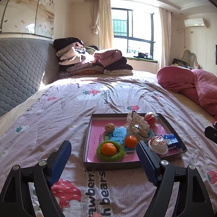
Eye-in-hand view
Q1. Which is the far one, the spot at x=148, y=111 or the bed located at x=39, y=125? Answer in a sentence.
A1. Checking the spot at x=148, y=111 against the bed located at x=39, y=125, the farther from the camera turns out to be the spot at x=148, y=111.

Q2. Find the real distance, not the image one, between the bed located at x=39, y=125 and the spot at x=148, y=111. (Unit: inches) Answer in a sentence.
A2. The vector from the bed located at x=39, y=125 to the spot at x=148, y=111 has a length of 19.9 in.

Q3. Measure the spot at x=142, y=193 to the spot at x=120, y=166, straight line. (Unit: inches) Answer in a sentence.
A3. From the spot at x=142, y=193 to the spot at x=120, y=166 it is 3.5 in.

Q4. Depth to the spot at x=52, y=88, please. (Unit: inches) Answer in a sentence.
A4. From the look of it, the spot at x=52, y=88 is 29.0 in from the camera.

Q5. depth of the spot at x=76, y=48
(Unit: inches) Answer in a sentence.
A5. The spot at x=76, y=48 appears at a camera distance of 46.7 in.

